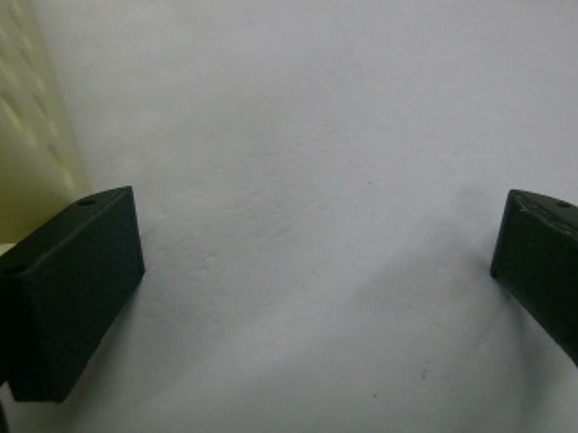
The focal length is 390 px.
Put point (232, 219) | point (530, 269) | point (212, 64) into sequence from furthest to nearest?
point (212, 64) > point (232, 219) > point (530, 269)

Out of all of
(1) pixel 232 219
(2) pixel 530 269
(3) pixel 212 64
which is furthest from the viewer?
(3) pixel 212 64

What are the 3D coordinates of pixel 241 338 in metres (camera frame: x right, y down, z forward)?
(-0.011, 0.028, 0.090)

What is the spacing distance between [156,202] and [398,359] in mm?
72

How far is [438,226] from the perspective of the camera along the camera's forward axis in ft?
0.34

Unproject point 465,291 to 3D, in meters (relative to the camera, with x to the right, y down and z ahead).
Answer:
(0.043, 0.018, 0.095)

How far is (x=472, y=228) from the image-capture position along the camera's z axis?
0.337 ft

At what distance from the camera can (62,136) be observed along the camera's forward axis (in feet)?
0.32

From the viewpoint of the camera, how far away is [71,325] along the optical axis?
6.5cm

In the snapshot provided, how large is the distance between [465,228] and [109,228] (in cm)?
8.5

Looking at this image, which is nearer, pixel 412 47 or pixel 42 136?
pixel 42 136

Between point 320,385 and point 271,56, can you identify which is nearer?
point 320,385

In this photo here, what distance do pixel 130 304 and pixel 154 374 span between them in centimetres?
1.7

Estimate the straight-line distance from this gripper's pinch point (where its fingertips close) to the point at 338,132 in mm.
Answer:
27

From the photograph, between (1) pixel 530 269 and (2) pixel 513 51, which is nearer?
(1) pixel 530 269

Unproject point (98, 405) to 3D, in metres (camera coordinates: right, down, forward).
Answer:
(-0.041, 0.040, 0.084)

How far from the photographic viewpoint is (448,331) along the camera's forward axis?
91 mm

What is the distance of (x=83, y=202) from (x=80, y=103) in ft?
0.18

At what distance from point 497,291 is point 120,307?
0.09m

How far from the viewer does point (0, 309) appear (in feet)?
0.18

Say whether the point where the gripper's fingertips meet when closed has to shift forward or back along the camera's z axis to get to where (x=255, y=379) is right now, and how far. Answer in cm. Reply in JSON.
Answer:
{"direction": "back", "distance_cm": 2.5}

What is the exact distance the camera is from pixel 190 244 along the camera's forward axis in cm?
10.0

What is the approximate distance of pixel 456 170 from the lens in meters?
0.11

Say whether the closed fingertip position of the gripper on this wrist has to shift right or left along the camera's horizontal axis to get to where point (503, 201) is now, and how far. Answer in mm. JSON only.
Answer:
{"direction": "right", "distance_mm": 48}

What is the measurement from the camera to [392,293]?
9.5 centimetres

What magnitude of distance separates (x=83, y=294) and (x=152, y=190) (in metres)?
0.04

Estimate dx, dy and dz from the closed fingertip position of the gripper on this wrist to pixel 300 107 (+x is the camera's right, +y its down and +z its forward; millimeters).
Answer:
(-7, -35, 7)
